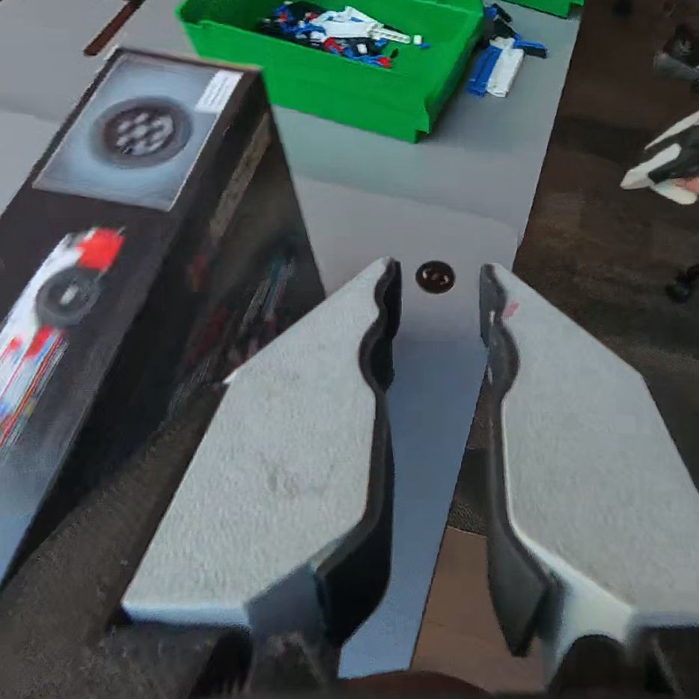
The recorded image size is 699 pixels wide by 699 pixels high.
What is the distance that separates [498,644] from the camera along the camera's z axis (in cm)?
105.3

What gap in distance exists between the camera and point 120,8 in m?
0.852

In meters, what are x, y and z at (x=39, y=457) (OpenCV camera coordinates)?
(-0.094, 0.033, 0.209)

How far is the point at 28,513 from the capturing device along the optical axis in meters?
0.202

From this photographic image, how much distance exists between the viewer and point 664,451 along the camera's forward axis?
0.254 ft

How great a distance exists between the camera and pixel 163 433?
0.300 ft

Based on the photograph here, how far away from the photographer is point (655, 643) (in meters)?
0.058

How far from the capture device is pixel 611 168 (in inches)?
59.73

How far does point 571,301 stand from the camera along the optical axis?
1.353 metres

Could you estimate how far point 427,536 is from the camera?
0.432 meters
